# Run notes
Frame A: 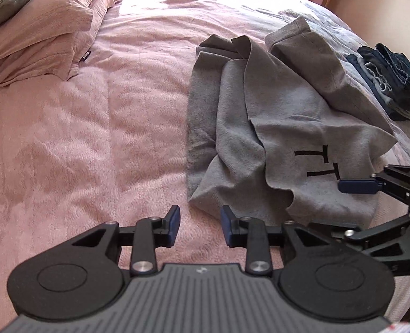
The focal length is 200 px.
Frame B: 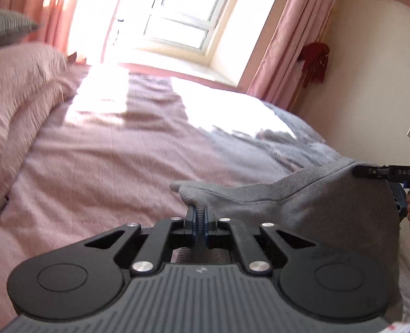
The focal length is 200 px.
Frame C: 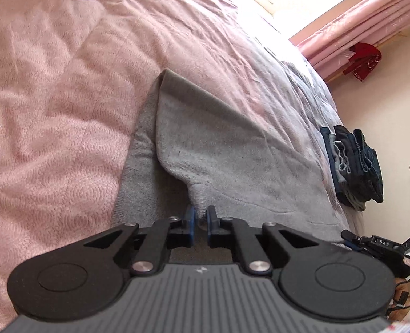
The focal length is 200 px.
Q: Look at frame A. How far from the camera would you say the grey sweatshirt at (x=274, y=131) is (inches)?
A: 10.4 inches
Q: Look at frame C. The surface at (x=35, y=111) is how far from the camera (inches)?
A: 5.8 inches
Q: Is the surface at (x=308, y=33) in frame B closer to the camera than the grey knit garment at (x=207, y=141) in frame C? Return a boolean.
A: false
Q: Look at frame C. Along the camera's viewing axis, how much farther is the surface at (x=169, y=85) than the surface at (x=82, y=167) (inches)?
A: 3.1 inches
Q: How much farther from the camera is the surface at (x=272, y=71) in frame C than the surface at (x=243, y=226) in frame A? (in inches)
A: 16.4 inches
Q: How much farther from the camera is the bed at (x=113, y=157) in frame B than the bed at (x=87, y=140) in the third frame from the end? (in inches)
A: 3.1 inches
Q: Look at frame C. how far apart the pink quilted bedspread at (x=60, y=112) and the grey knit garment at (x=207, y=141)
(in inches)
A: 7.0 inches
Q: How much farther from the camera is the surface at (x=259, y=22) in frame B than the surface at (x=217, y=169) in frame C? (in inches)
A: 45.0 inches
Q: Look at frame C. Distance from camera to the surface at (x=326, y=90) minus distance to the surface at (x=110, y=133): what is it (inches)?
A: 29.7 inches
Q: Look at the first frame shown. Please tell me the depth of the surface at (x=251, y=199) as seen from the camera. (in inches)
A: 9.0 inches
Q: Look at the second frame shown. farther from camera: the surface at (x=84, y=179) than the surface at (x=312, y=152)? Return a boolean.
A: false
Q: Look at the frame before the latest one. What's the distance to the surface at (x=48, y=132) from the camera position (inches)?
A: 12.4 inches
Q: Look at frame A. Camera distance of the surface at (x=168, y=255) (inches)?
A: 7.8 inches
